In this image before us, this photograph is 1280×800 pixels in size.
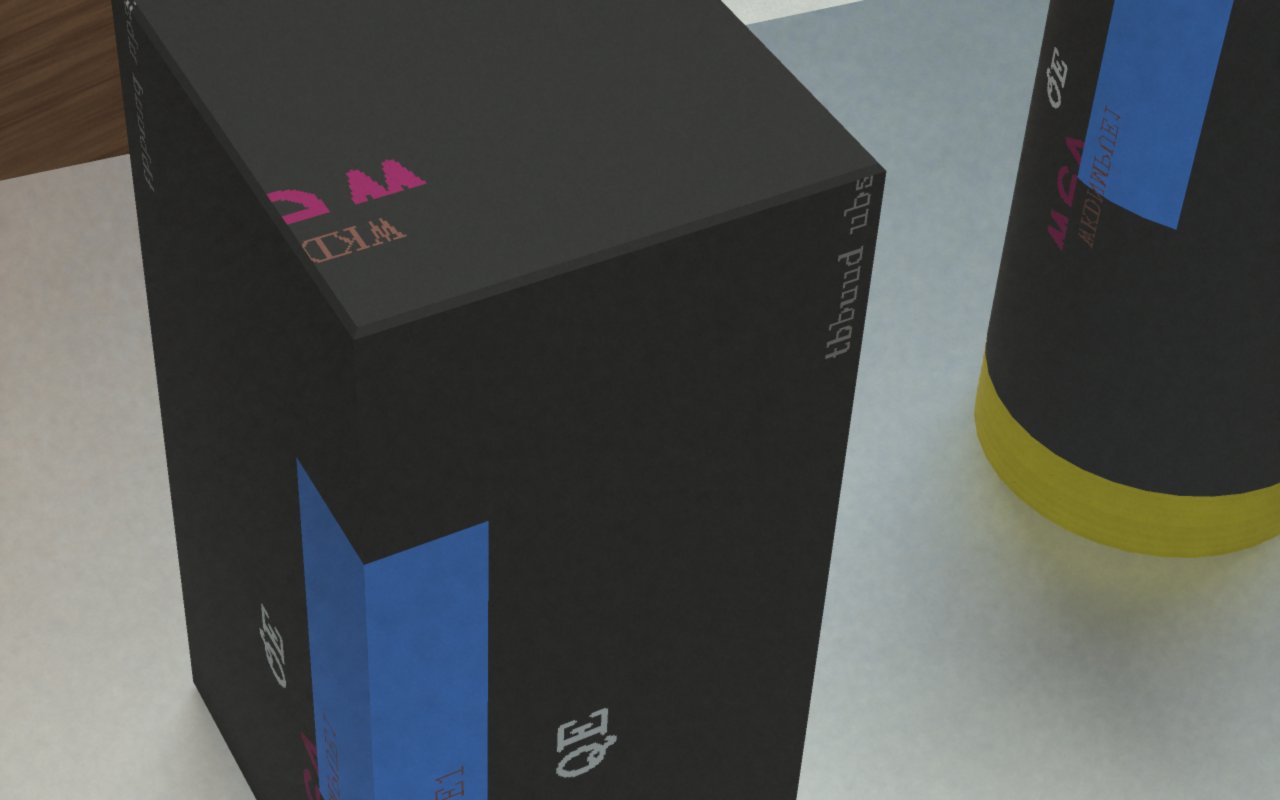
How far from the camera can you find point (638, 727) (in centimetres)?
32.7

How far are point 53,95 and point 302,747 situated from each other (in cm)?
63.0

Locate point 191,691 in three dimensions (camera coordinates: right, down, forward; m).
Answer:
(-0.071, 0.046, 0.391)

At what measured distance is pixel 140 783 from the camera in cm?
37.7

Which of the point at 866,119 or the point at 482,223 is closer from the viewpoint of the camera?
the point at 482,223

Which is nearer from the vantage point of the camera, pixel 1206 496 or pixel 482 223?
pixel 482 223

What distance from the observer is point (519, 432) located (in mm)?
278

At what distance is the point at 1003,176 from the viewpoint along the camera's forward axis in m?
0.497

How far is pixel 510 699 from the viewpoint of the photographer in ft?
1.014

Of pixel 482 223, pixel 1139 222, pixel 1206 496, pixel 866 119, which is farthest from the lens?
pixel 866 119

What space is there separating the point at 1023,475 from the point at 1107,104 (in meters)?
0.080

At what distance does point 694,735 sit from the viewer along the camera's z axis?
1.100 feet

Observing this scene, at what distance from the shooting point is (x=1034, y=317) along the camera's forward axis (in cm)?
40.8

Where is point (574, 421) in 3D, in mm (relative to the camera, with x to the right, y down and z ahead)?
(-7, 2, 281)

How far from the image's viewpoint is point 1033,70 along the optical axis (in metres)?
0.524

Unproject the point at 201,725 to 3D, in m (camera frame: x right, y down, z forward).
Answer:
(-0.068, 0.051, 0.386)

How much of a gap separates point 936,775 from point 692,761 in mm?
61

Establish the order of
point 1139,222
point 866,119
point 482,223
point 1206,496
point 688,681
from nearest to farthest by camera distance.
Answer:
point 482,223 → point 688,681 → point 1139,222 → point 1206,496 → point 866,119

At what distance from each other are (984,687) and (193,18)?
0.176 metres

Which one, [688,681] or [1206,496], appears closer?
[688,681]

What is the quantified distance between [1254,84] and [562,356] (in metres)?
0.133

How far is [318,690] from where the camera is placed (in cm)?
31.7

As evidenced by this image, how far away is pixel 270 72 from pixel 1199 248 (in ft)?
0.514
